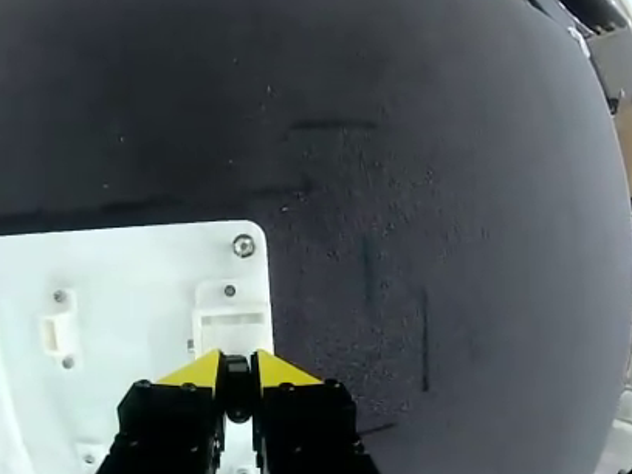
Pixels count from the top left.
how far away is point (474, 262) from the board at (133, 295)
Roughly 7.0 in.
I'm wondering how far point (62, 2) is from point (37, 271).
Roughly 7.1 in.
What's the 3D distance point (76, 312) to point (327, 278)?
Roughly 4.6 in.
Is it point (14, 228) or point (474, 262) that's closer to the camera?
Point (14, 228).
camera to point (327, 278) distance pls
Roughly 6.0 in.
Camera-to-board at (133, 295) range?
Roughly 4.8 in.
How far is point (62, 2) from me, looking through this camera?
Roughly 4.9 in.
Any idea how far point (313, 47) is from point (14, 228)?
Roughly 7.5 in.
